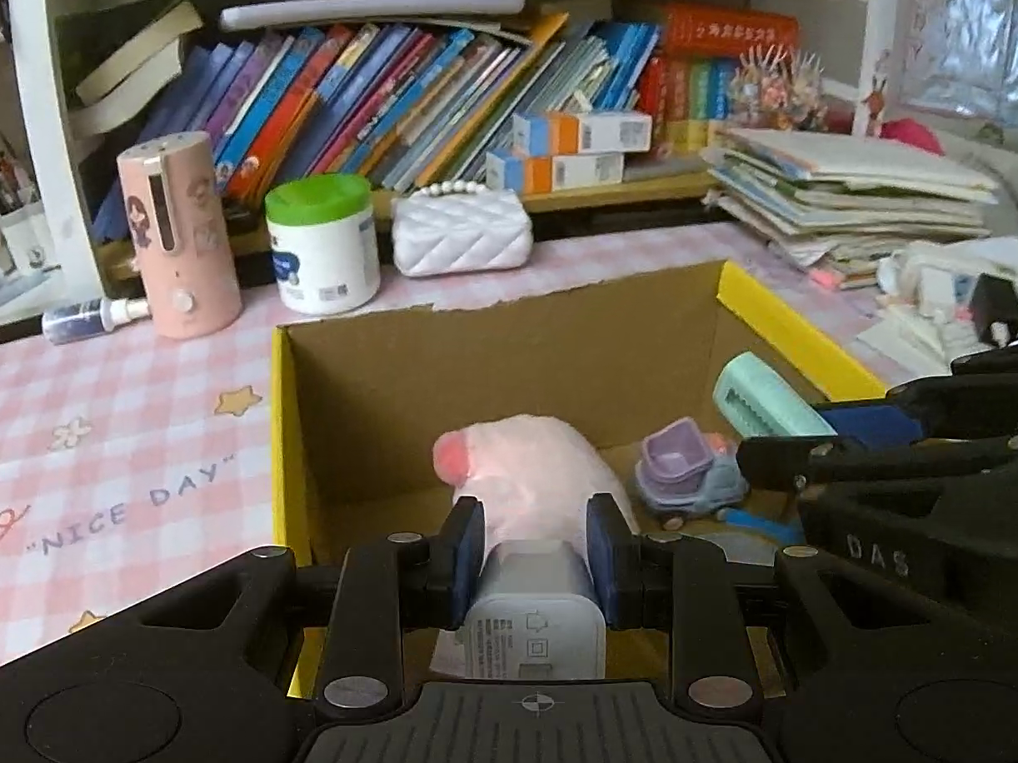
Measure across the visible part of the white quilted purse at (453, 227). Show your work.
True span ≈ 12.6 cm
Edge pixels: (390, 234), (530, 220)
Span in the image = sqrt((530 - 390)^2 + (234 - 220)^2) = 141 px
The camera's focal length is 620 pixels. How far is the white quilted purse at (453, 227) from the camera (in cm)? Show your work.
Distance from the camera = focal length * true span / span in the image = 620 * 12.6 / 141 = 55.4 cm
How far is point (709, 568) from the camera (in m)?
0.090
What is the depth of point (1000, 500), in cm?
9.4
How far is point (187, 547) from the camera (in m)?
0.299
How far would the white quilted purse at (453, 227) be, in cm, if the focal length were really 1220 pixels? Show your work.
Distance from the camera = focal length * true span / span in the image = 1220 * 12.6 / 141 = 109.0 cm
